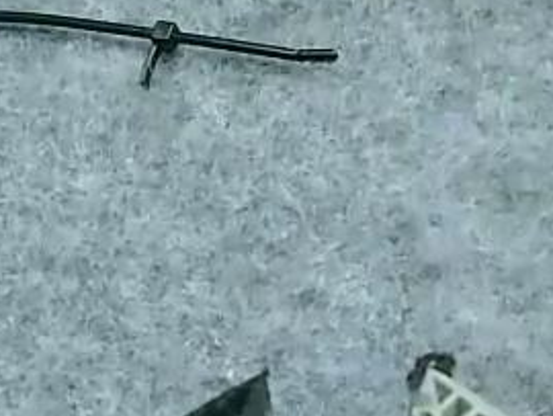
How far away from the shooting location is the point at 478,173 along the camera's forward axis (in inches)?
6.65

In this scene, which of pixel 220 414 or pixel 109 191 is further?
pixel 109 191

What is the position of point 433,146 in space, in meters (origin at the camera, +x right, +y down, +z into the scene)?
(0.029, -0.011, 0.172)

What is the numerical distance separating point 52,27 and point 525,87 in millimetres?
96

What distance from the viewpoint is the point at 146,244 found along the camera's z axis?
181 mm

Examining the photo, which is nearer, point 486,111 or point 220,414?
point 220,414

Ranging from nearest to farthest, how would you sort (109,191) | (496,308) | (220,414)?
(220,414) < (496,308) < (109,191)

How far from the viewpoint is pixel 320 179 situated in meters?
0.175

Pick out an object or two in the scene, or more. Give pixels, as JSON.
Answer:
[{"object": "black cable tie", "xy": [164, 35]}]

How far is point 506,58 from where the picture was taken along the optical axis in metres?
0.172

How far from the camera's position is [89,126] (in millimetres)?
189

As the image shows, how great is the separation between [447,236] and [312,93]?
38 mm

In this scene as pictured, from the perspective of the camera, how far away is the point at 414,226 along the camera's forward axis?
17.0 cm

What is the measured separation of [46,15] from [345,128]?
6.7 cm

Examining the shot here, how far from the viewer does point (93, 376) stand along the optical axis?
0.582ft

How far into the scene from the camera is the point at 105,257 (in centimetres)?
18.2

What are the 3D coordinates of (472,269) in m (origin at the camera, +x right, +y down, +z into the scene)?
(0.035, 0.011, 0.165)
